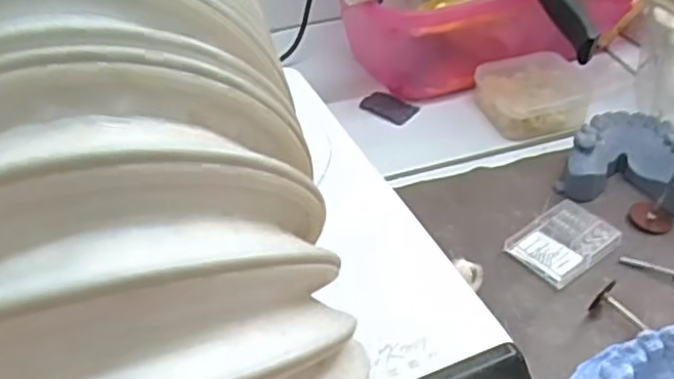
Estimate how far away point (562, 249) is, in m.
0.317
